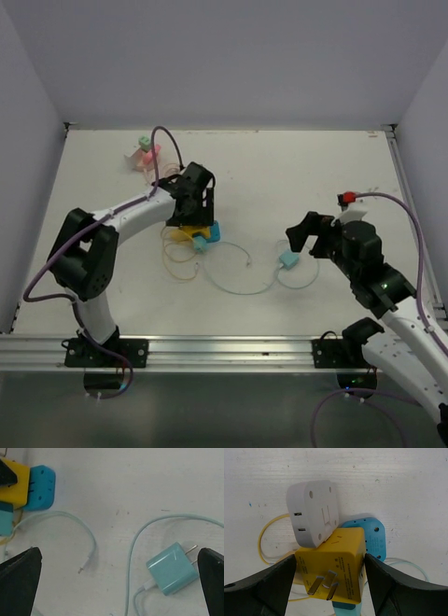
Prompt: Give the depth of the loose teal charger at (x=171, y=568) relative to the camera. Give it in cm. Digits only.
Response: 28.5

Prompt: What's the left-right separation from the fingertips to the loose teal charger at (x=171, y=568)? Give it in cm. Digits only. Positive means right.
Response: +5.3

